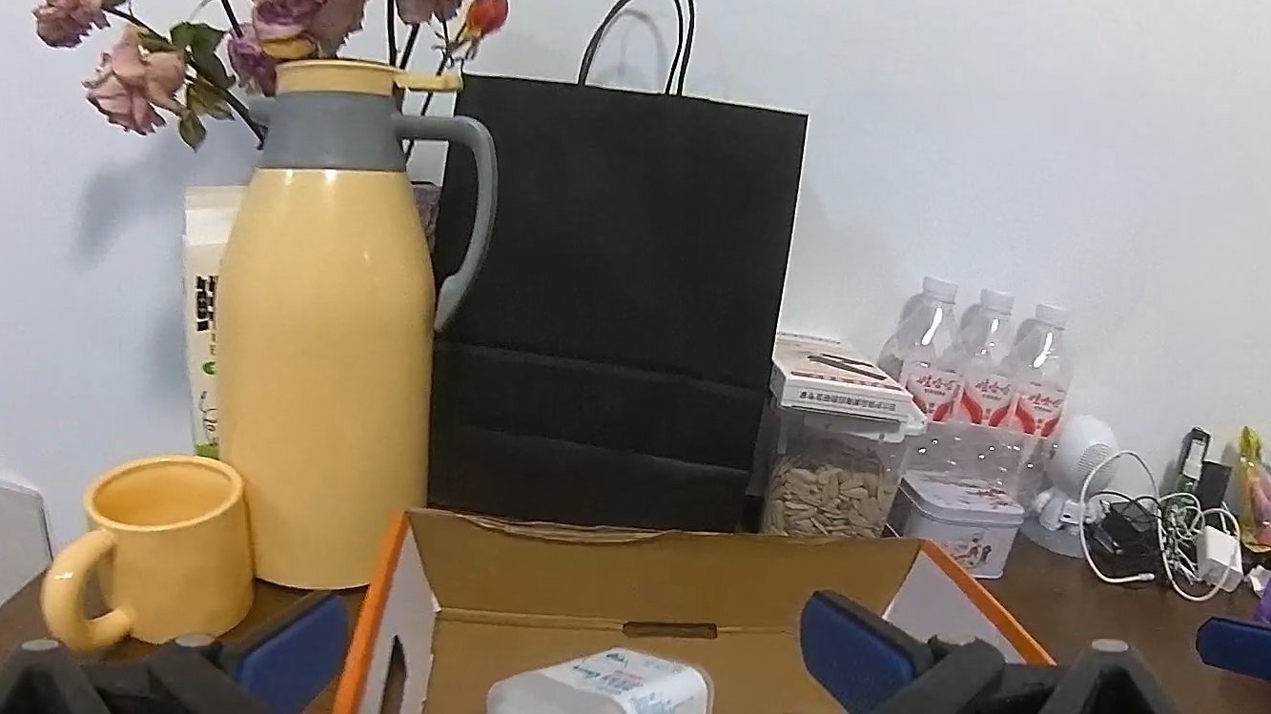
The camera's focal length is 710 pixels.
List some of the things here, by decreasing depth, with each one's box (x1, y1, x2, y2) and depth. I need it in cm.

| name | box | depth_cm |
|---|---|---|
| plastic water bottle | [877, 276, 960, 418] | 56.0 |
| plastic water bottle | [1004, 304, 1073, 437] | 55.5 |
| plastic water bottle | [933, 289, 1015, 426] | 54.7 |
| clear plastic container | [761, 408, 925, 538] | 49.8 |
| dried rose | [227, 25, 277, 96] | 37.2 |
| dried rose | [84, 27, 185, 135] | 34.6 |
| yellow mug | [41, 456, 254, 650] | 31.2 |

